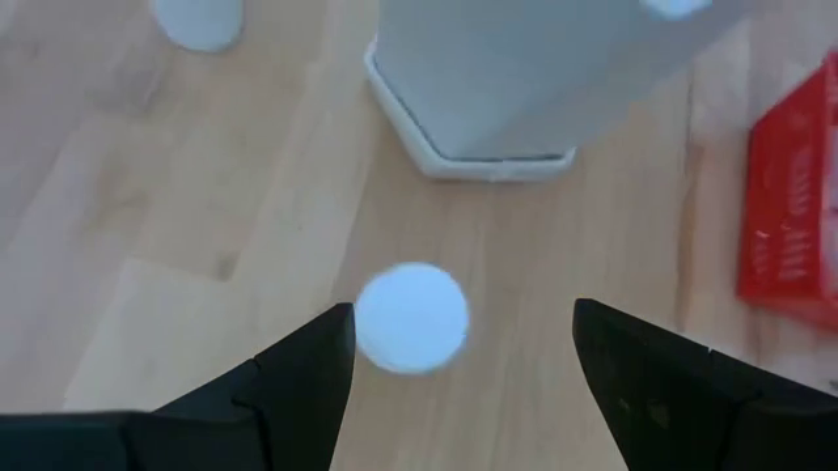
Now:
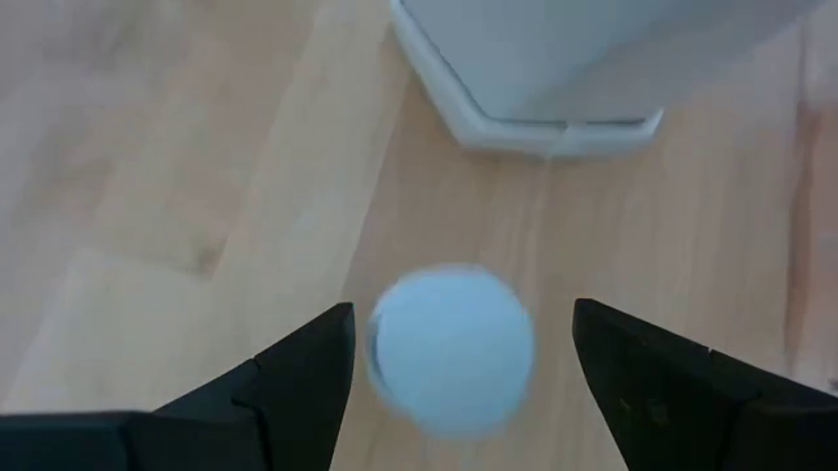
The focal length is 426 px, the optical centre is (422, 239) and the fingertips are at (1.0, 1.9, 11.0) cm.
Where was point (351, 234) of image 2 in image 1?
[339, 247]
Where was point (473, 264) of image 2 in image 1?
[435, 268]
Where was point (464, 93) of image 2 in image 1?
[424, 136]
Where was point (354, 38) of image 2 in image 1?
[337, 91]
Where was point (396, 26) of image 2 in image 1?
[371, 83]
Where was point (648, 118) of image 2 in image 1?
[565, 154]
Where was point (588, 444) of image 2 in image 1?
[528, 421]
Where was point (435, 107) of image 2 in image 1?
[403, 145]
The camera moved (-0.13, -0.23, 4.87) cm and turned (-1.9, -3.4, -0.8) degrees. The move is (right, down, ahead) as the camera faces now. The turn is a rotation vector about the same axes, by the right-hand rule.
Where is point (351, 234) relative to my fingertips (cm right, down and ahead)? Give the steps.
Same point in image 1: (339, 247)
Lens distortion: small
Without the rotation = (339, 247) rotated by (1.9, 3.4, 0.8) degrees = (365, 232)
Shift in x = 365 - 351 = 14 px
Pixels from centre = 365 - 422 = -57 px
Depth = (focal length * move right - pixels from centre * move ahead) / shift = (426 * (-0.13) - (-57) * 4.87) / 14 = (-55.38 - (-277.59)) / 14 = 222.21 / 14 = 15.9 cm
Right of the camera = (x - centre x) * depth / focal length = (351 - 422) * 15.9 / 426 = -2.7 cm
Down from the camera = (y - centre y) * depth / focal length = (234 - 239) * 15.9 / 426 = -0.2 cm
From the fingertips = (right, down, depth) - fingertips = (-2.7, -0.2, 15.9) - (1.0, 1.9, 11.0) = (-3.7, -2.1, 4.9) cm
Between the fingers? no
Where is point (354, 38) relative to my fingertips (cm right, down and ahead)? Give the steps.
Same point in image 1: (337, 91)
Lens distortion: small
Without the rotation = (337, 91) rotated by (1.9, 3.4, 0.8) degrees = (364, 76)
Shift in y = 76 - 38 = 38 px
Pixels from centre = 76 - 239 = -163 px
Depth = (focal length * move down - pixels from centre * move ahead) / shift = (426 * (-0.23) - (-163) * 4.87) / 38 = (-97.98 - (-793.81)) / 38 = 695.83 / 38 = 18.3 cm
Right of the camera = (x - centre x) * depth / focal length = (354 - 422) * 18.3 / 426 = -2.9 cm
Down from the camera = (y - centre y) * depth / focal length = (38 - 239) * 18.3 / 426 = -8.6 cm
From the fingertips = (right, down, depth) - fingertips = (-2.9, -8.6, 18.3) - (1.0, 1.9, 11.0) = (-3.9, -10.5, 7.3) cm
Between the fingers? no
